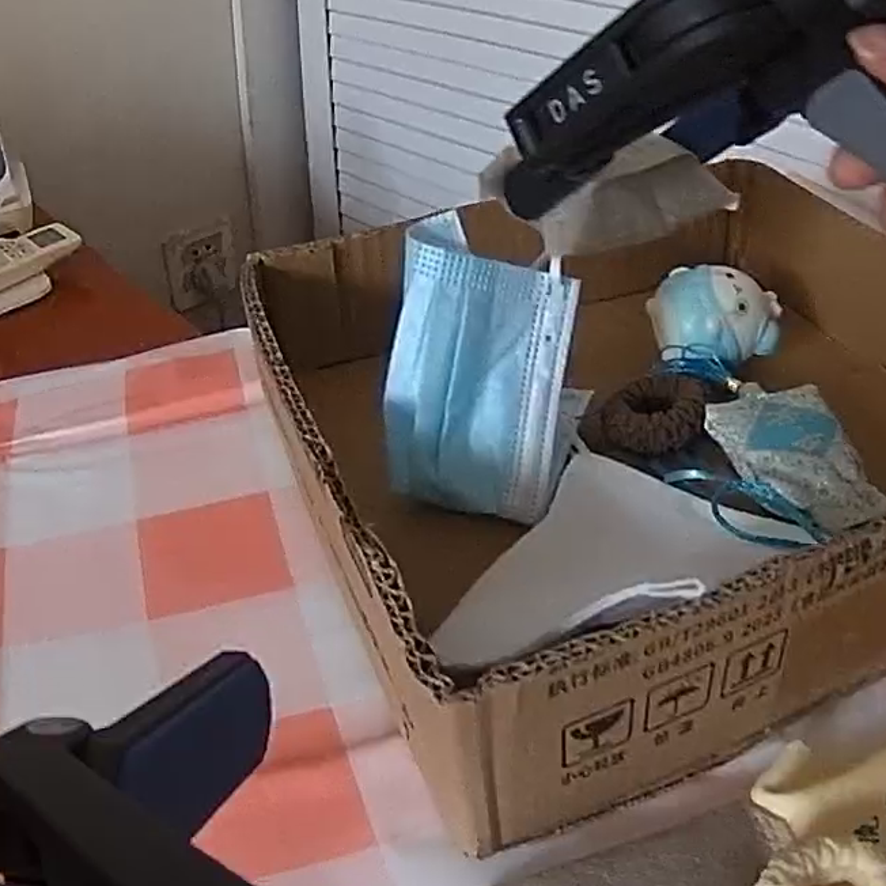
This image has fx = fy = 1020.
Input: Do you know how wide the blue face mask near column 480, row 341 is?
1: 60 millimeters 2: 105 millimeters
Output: 1: 60 millimeters
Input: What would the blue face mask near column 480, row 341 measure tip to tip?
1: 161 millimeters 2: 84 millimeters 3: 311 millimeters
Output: 2: 84 millimeters
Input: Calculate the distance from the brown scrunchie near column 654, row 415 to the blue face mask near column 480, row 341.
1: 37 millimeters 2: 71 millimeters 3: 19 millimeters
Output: 2: 71 millimeters
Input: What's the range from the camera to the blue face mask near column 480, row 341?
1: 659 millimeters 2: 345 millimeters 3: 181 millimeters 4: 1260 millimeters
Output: 2: 345 millimeters
